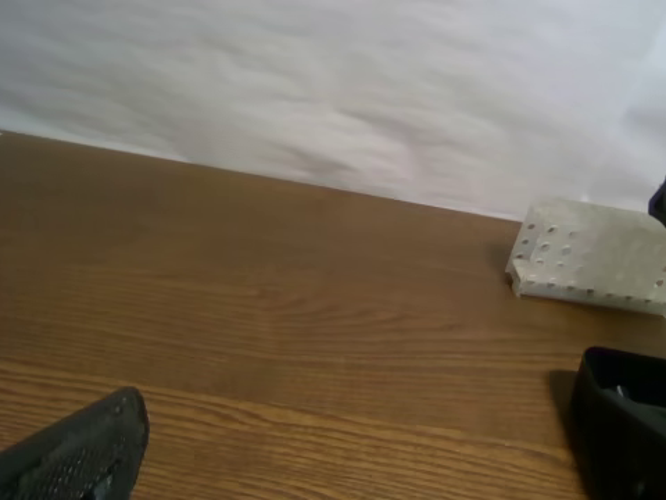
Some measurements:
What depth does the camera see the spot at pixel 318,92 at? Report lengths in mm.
582 mm
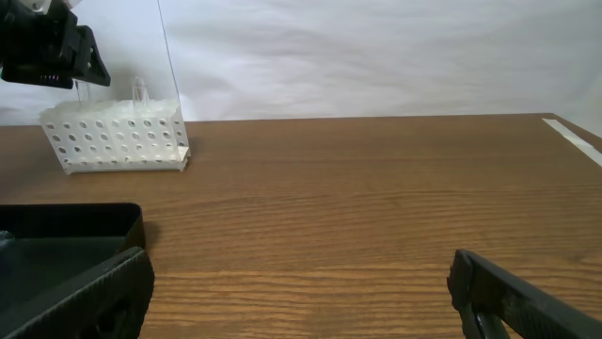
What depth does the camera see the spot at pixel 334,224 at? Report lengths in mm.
365 mm
